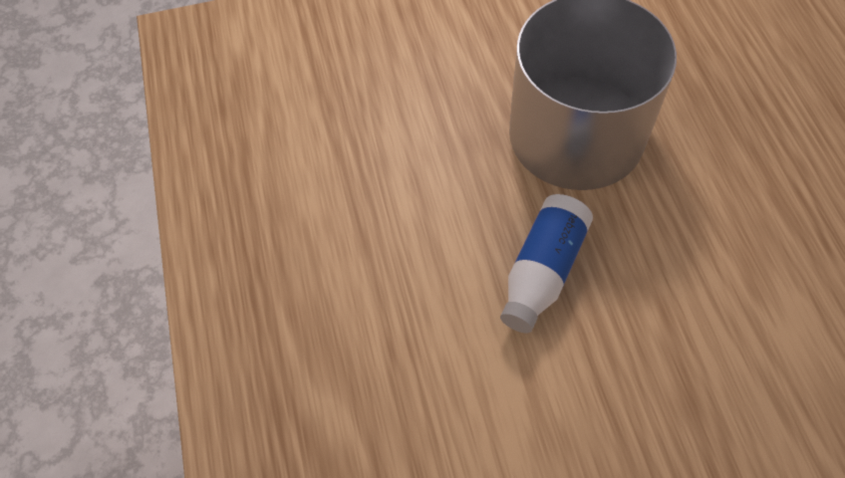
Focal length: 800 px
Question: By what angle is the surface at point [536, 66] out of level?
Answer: 89 deg

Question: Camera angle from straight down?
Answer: 29 deg

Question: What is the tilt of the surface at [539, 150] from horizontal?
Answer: 89 deg

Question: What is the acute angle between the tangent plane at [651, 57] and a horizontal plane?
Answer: 90 deg

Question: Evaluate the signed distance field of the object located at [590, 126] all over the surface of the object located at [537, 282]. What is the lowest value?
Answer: 4 cm

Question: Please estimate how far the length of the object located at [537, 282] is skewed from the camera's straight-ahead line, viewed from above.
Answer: 29 deg

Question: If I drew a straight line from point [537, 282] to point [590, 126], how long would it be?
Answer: 14 cm

